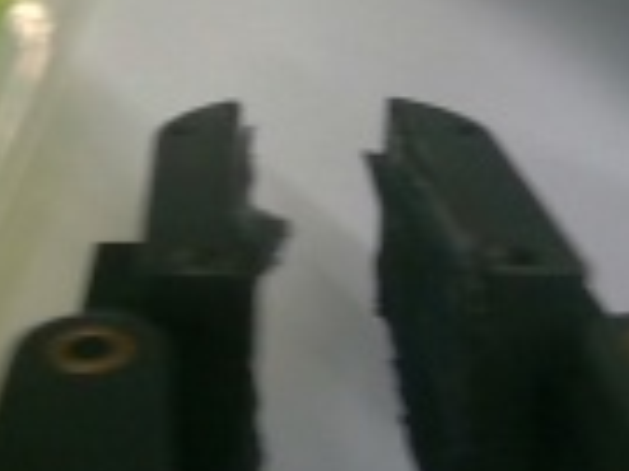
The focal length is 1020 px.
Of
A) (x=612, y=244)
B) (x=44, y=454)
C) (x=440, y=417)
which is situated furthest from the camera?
(x=612, y=244)

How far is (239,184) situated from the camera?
3.55 inches

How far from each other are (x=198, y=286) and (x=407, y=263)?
0.069ft

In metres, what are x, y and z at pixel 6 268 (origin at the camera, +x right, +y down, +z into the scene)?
(-0.041, 0.004, 0.132)

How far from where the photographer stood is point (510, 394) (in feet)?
0.252

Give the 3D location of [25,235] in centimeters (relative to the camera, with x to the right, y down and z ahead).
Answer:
(-3.9, 0.0, 13.4)

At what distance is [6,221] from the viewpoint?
0.441 ft

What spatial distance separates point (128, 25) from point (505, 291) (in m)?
0.087

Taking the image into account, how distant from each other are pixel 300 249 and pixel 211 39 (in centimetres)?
3.4

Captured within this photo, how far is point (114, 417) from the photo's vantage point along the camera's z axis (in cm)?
6.3

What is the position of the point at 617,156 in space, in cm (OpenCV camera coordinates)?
(3.9, -1.0, 13.4)

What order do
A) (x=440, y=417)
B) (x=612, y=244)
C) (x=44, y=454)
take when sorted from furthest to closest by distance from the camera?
(x=612, y=244) → (x=440, y=417) → (x=44, y=454)

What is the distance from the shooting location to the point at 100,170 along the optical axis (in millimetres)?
136

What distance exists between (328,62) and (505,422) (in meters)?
0.074

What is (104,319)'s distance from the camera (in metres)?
0.073

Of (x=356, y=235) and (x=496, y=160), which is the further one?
(x=356, y=235)

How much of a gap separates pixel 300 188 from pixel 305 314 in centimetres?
1.7

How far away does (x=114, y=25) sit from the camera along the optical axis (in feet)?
0.471

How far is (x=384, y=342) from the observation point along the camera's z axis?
12.7cm

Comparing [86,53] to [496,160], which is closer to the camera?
[496,160]

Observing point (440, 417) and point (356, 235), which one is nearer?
point (440, 417)

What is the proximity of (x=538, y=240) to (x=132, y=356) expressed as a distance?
3.2cm

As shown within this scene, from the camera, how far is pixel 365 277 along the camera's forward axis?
129mm
